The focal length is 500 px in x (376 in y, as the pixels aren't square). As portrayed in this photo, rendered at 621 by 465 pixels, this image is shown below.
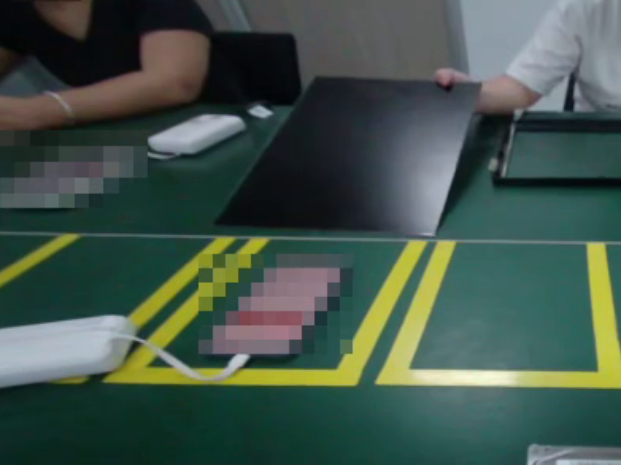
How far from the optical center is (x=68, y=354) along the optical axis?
49.1 centimetres

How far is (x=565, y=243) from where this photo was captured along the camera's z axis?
528 mm

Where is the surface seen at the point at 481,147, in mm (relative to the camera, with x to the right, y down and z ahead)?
(279, -211, 924)

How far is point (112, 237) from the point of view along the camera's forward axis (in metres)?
0.777

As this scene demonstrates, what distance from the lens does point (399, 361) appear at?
1.353ft

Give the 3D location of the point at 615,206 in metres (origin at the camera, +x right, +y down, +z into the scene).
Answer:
(0.363, -0.067, 0.593)

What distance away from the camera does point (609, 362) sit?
337 mm

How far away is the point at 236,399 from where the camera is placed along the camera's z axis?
1.385ft

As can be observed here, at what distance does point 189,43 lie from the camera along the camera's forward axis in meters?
1.343

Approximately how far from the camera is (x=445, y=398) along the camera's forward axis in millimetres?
360

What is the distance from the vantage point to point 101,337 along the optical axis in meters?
0.500
